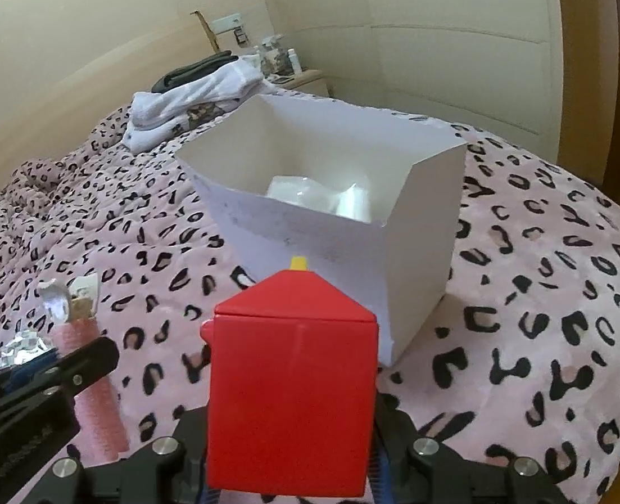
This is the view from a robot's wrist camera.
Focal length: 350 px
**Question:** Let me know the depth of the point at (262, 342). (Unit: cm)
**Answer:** 7.6 cm

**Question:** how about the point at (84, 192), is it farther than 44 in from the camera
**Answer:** No

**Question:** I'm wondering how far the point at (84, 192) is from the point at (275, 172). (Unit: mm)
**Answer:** 832 mm

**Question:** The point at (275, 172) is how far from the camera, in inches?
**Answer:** 13.7 in

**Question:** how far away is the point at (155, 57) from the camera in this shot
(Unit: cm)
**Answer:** 151.2 cm

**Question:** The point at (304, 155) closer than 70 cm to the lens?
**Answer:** Yes

